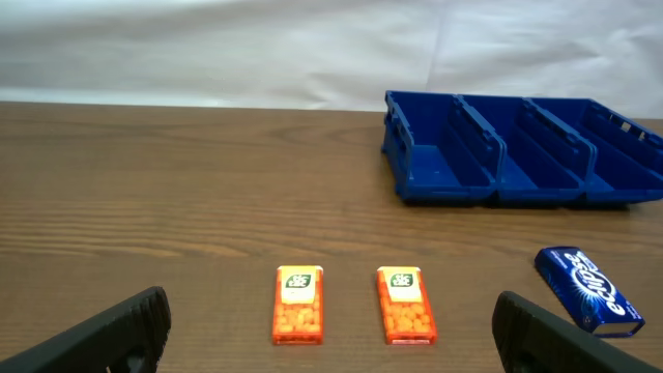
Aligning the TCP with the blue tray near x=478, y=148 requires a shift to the right.
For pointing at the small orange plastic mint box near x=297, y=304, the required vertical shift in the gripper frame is down.
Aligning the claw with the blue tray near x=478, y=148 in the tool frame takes 15.9 centimeters to the right and 5.9 centimeters down.
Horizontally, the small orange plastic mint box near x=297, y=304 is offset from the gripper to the left.
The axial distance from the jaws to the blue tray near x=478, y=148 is 30.8 centimeters.
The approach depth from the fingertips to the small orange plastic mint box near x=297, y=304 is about 11.7 centimeters.
